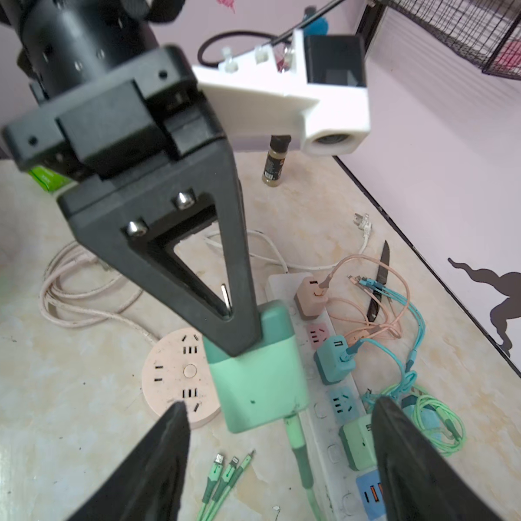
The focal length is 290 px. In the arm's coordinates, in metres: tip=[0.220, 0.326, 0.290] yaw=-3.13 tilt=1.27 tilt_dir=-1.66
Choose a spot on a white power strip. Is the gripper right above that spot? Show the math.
White power strip: at (320, 407)
Where the gripper would land: (195, 516)
Error right in the picture: about 0.123 m
Error up in the picture: about 0.094 m
Picture right, in the arm's axes = (cos(yaw), sin(yaw)) = (cos(-3.13), sin(-3.13)) = (-1.000, -0.012)
Picture up, in the arm's axes = (-sin(yaw), cos(yaw)) = (0.012, -1.000)
Move = error right * picture right + error up * picture up = 0.123 * (-1.000, -0.012) + 0.094 * (0.012, -1.000) = (-0.122, -0.095) m
New position = tip + move = (0.220, 0.326) + (-0.122, -0.095) = (0.098, 0.231) m
Length of the move = sqrt((-0.122)^2 + (-0.095)^2) = 0.155 m
Lined up (within 0.02 m)? 0.155 >= 0.02, so no
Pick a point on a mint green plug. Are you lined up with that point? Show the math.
Mint green plug: at (259, 384)
Where the gripper would land: (195, 516)
Error right in the picture: about -0.002 m
Error up in the picture: about 0.021 m
Picture right, in the arm's axes = (cos(yaw), sin(yaw)) = (cos(-3.13), sin(-3.13)) = (-1.000, -0.012)
Picture up, in the arm's axes = (-sin(yaw), cos(yaw)) = (0.012, -1.000)
Move = error right * picture right + error up * picture up = -0.002 * (-1.000, -0.012) + 0.021 * (0.012, -1.000) = (0.002, -0.021) m
New position = tip + move = (0.220, 0.326) + (0.002, -0.021) = (0.222, 0.305) m
Length of the move = sqrt(0.002^2 + (-0.021)^2) = 0.021 m
Lined up (within 0.02 m)? 0.021 >= 0.02, so no
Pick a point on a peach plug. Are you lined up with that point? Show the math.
Peach plug: at (311, 295)
Where the gripper would land: (195, 516)
Error right in the picture: about 0.100 m
Error up in the picture: about 0.209 m
Picture right, in the arm's axes = (cos(yaw), sin(yaw)) = (cos(-3.13), sin(-3.13)) = (-1.000, -0.012)
Picture up, in the arm's axes = (-sin(yaw), cos(yaw)) = (0.012, -1.000)
Move = error right * picture right + error up * picture up = 0.100 * (-1.000, -0.012) + 0.209 * (0.012, -1.000) = (-0.097, -0.210) m
New position = tip + move = (0.220, 0.326) + (-0.097, -0.210) = (0.123, 0.116) m
Length of the move = sqrt((-0.097)^2 + (-0.210)^2) = 0.231 m
Lined up (within 0.02 m)? 0.231 >= 0.02, so no
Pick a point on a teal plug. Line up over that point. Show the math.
Teal plug: at (334, 358)
Where the gripper would land: (195, 516)
Error right in the picture: about 0.126 m
Error up in the picture: about 0.132 m
Picture right, in the arm's axes = (cos(yaw), sin(yaw)) = (cos(-3.13), sin(-3.13)) = (-1.000, -0.012)
Picture up, in the arm's axes = (-sin(yaw), cos(yaw)) = (0.012, -1.000)
Move = error right * picture right + error up * picture up = 0.126 * (-1.000, -0.012) + 0.132 * (0.012, -1.000) = (-0.124, -0.134) m
New position = tip + move = (0.220, 0.326) + (-0.124, -0.134) = (0.096, 0.192) m
Length of the move = sqrt((-0.124)^2 + (-0.134)^2) = 0.183 m
Already lined up (within 0.02 m)? 0.183 >= 0.02, so no
